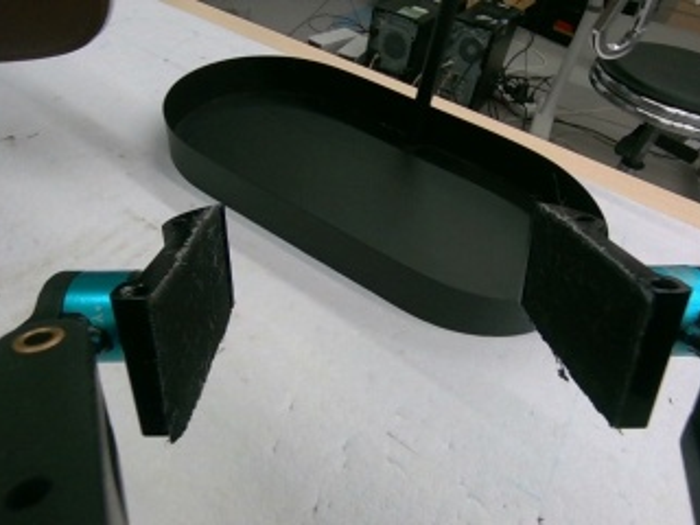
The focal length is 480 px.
Input: depth check: the surface at (5, 127) beyond the surface at (576, 355)?
Output: yes
Input: Farther one, the surface at (278, 232) or the surface at (246, 440)?
Output: surface at (278, 232)
Input: distance from camera to the surface at (397, 405) in cm?
Output: 21.0
Input: depth of the surface at (281, 22)
Measure in cm.
Output: 205.2
Input: depth of the surface at (232, 381)
Measure in cm.
Output: 20.6
Input: Report the point-to-point distance between the surface at (576, 355) and the surface at (5, 127). Measure in cm.
Output: 36.9
Input: Distance between the surface at (246, 440) and the surface at (232, 381) please
Measure in cm.
Output: 2.8
